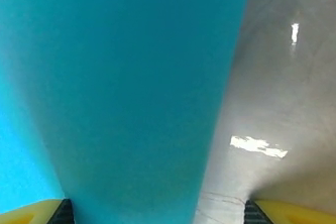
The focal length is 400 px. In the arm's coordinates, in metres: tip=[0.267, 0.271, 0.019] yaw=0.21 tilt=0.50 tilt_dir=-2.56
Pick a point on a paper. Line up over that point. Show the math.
Paper: pixel (89, 27)
Spot straight below the gripper: (170, 199)
Offset right in the image ≈ -0.017 m
Offset up in the image ≈ 0.046 m
Image right, in the arm's axes = (cos(yaw), sin(yaw)) = (cos(0.21), sin(0.21)) = (0.978, 0.208)
Image up, in the arm's axes = (-sin(yaw), cos(yaw)) = (-0.208, 0.978)
Move = offset right × image right + offset up × image up = -0.017 × (0.978, 0.208) + 0.046 × (-0.208, 0.978) = (-0.026, 0.041) m
Goal = tip + move = (0.267, 0.271) + (-0.026, 0.041) = (0.241, 0.312) m
Length of the move = √((-0.026)² + 0.041²) = 0.049 m
Already lined up (within 0.02 m)? 0.049 ≥ 0.02, so no
